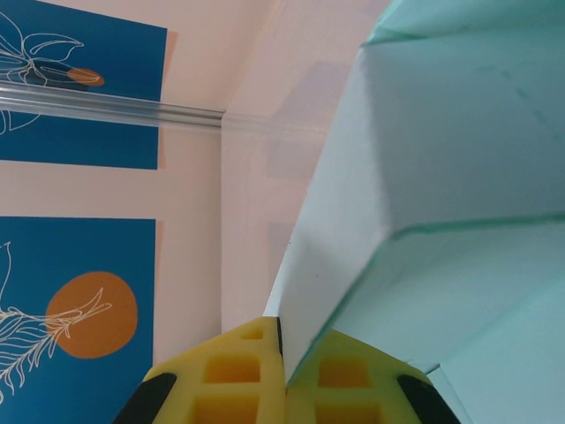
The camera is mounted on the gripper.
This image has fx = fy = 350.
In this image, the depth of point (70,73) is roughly 624 mm.
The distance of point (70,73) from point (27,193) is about 242 mm.
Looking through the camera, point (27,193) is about 658 mm away.
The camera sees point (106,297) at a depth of 676 mm.
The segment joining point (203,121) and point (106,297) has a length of 425 mm.
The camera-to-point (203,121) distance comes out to 791 mm.
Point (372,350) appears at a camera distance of 72 mm.
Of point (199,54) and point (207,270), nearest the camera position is point (199,54).
